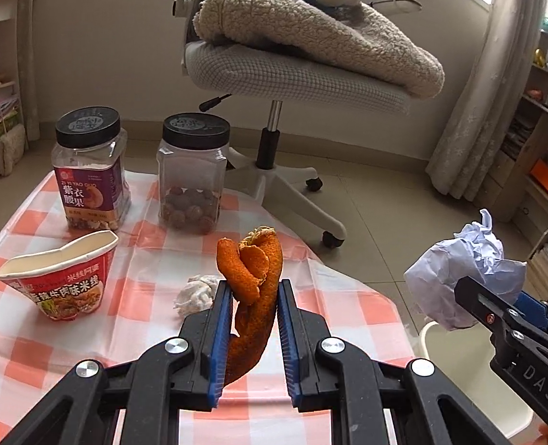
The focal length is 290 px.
How much more depth does the checked table seen at 22,360 have than the curled orange peel seen at 253,284 (millimetres)?
97 millimeters behind.

From where the camera sits, does the dented red instant noodle cup seen at 63,277 lie nearer than the small white tissue wad seen at 196,295? Return a boolean.
true

Does the spot at 432,36 appear deeper in the image than the office chair seen at 284,70? Return a boolean.
true

Of the spot at 436,143 and the spot at 158,30, which lies nearer to the camera?
Looks like the spot at 158,30.

